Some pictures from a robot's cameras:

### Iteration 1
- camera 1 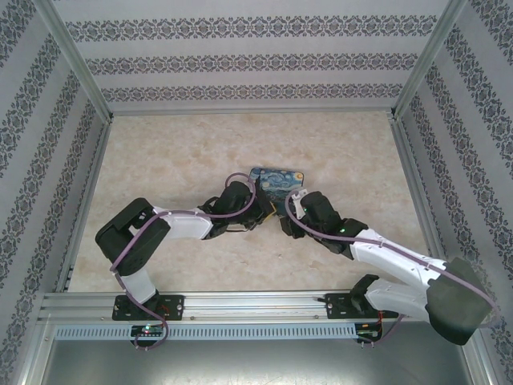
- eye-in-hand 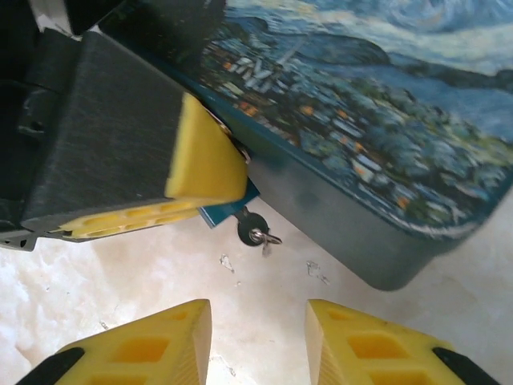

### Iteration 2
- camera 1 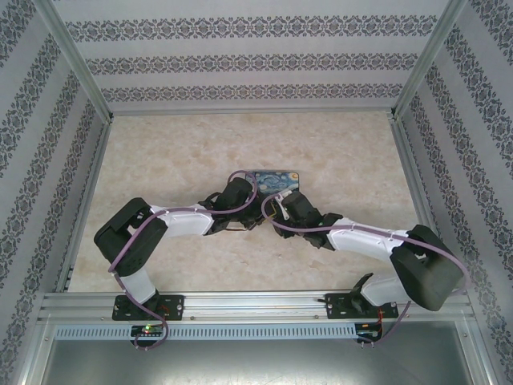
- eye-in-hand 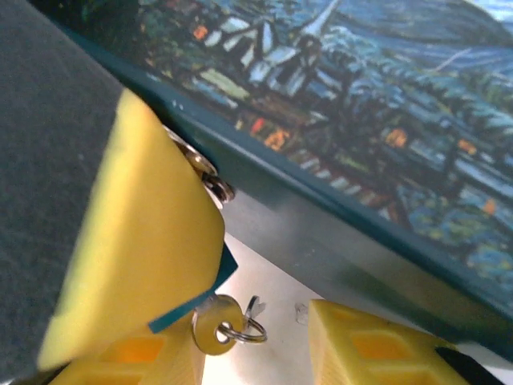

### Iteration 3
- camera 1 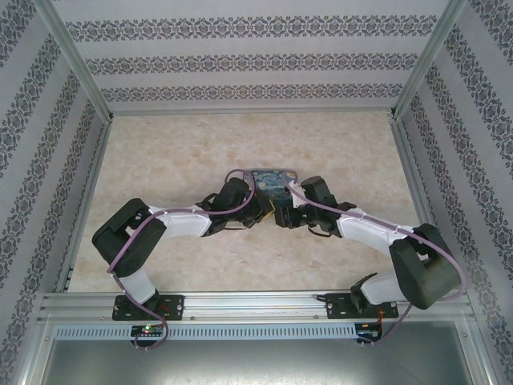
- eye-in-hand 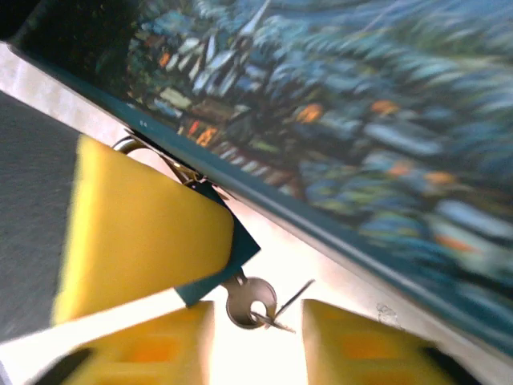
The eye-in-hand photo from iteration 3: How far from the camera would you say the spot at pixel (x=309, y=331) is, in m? 0.078
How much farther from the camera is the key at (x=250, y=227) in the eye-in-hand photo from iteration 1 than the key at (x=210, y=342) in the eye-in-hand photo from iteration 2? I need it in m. 0.052
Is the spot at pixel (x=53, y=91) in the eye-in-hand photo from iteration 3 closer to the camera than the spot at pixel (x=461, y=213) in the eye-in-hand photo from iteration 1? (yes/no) No
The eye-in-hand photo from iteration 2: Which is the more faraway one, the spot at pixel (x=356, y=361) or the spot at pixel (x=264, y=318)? spot at pixel (x=264, y=318)
